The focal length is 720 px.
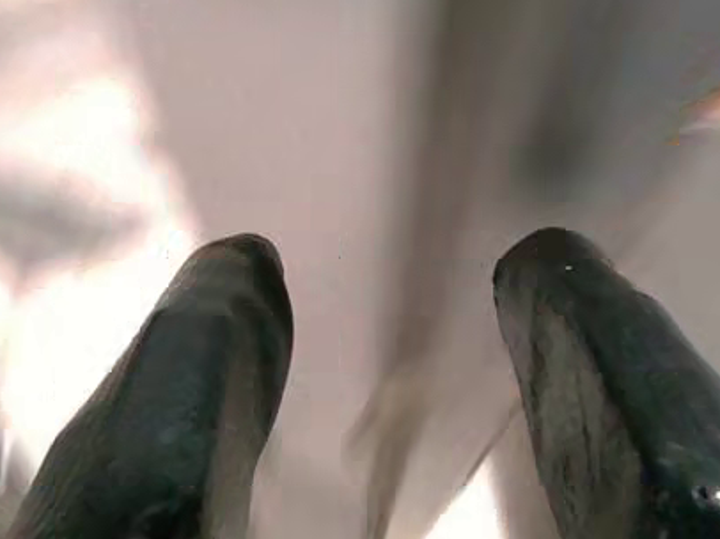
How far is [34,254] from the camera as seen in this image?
0.970 meters

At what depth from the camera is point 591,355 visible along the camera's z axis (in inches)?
2.89

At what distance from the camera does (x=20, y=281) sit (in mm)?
953

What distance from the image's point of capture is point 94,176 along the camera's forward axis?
1.020m

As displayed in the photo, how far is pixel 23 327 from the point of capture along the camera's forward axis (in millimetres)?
927

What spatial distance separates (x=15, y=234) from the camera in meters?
0.984

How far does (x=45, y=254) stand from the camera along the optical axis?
969 millimetres

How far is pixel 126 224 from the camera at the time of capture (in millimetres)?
980

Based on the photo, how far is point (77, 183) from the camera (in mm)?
1015
